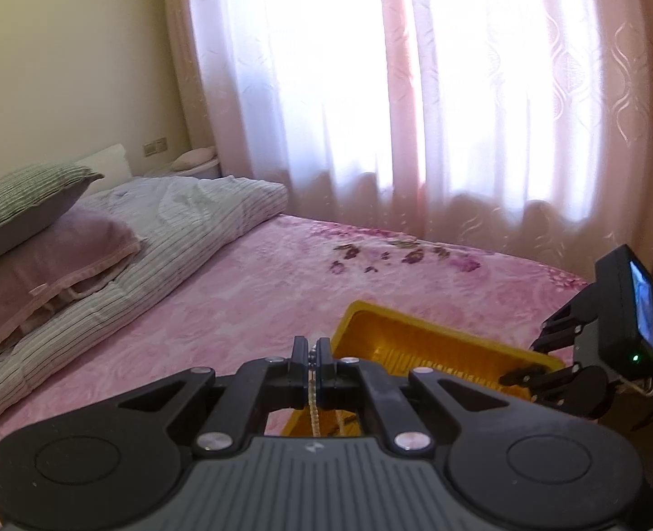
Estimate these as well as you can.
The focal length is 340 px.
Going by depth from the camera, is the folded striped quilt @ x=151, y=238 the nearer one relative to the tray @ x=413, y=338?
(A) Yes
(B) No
(B)
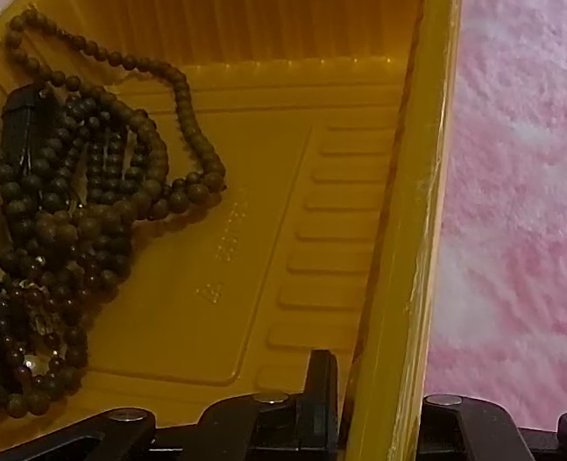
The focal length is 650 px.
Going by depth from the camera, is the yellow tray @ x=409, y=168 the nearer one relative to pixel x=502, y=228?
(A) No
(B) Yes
(B)
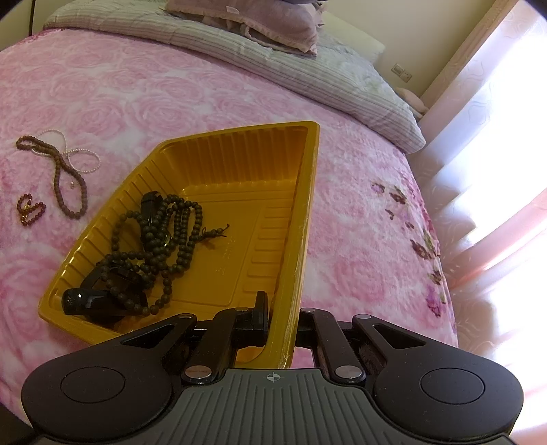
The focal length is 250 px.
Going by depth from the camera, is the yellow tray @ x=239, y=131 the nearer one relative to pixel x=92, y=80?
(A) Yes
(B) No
(A)
